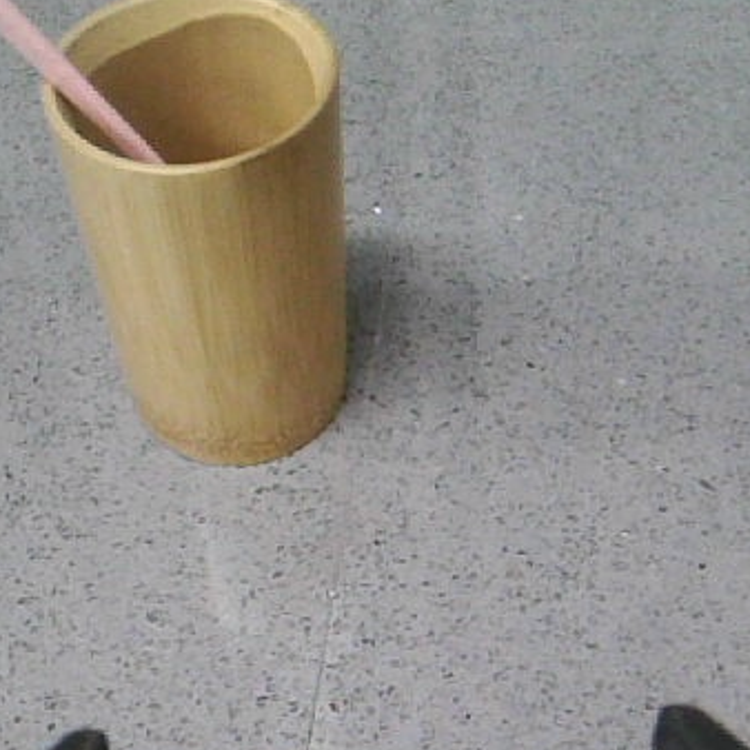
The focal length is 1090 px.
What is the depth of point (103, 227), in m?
0.302
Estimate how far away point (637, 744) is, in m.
0.327
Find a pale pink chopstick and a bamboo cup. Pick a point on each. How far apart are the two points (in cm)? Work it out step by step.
Pale pink chopstick: at (98, 105), depth ≈ 29.8 cm
Bamboo cup: at (216, 245), depth ≈ 29.7 cm
Gap across the image ≈ 5.0 cm
Depth gap = 29.8 - 29.7 = 0.1 cm
Straight-line distance = sqrt(gap across the image^2 + depth gap^2) = sqrt(5.0^2 + 0.1^2) = 5.0 cm
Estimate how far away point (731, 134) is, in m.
0.486
